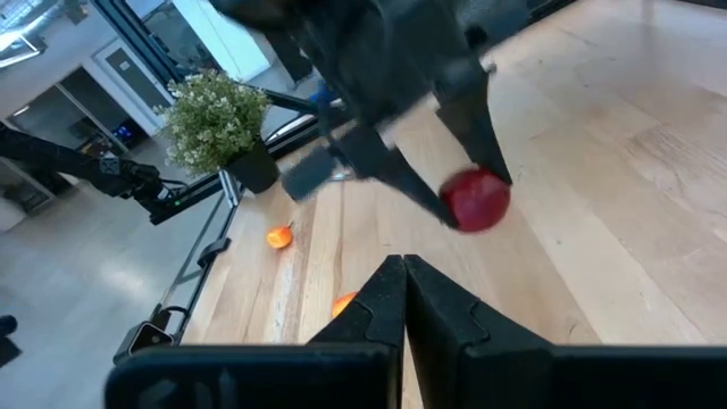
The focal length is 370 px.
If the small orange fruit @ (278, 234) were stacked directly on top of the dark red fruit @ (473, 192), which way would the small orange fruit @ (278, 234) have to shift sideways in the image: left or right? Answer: right
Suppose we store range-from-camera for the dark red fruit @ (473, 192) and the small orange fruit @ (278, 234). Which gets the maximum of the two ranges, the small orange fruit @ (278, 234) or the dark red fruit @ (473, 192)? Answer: the small orange fruit
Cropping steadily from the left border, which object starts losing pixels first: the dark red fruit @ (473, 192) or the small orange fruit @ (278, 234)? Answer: the small orange fruit
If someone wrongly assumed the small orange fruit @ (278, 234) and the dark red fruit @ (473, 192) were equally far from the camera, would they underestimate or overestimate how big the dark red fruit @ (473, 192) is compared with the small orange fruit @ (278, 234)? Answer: overestimate
